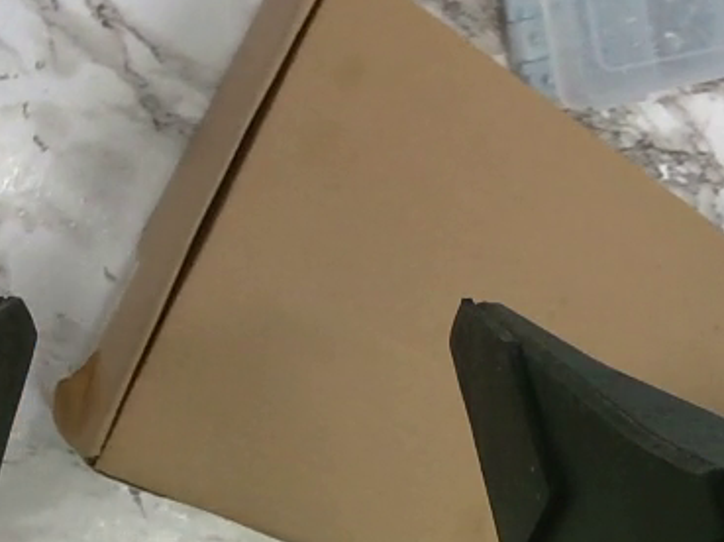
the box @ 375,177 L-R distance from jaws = 1.6 inches to the right
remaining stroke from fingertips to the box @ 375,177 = 3.8 inches
